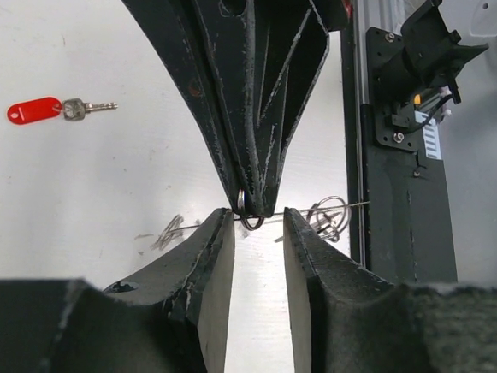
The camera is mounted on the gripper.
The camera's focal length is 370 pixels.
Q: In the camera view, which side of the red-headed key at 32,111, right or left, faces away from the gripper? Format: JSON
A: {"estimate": "left"}
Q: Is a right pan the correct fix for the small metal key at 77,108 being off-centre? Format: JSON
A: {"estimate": "no"}
